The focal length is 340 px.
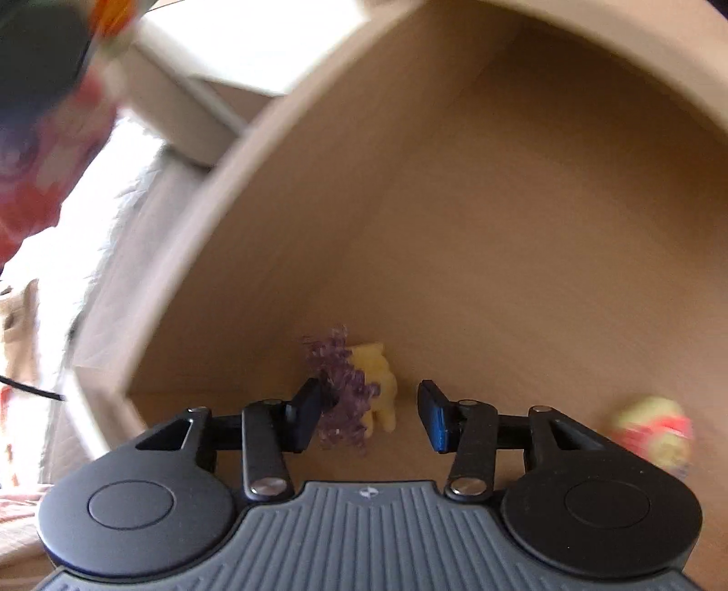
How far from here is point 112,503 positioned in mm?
42

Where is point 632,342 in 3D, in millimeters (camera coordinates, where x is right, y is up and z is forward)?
(132, -15, 135)

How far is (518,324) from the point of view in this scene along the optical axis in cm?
15.5

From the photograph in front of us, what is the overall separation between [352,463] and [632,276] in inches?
6.97

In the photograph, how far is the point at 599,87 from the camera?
14.8 centimetres

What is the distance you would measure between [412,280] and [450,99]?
114mm

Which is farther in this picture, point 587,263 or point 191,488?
point 587,263

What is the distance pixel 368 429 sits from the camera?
164 millimetres

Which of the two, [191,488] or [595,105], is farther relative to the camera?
[595,105]

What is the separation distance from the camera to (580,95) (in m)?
0.152

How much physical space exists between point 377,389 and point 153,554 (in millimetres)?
133

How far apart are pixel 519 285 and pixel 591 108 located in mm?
129

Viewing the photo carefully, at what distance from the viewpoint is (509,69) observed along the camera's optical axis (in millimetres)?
168

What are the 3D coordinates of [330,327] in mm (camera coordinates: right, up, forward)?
(-21, -7, 182)

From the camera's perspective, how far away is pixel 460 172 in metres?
0.173

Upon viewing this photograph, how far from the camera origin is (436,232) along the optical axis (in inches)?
6.83
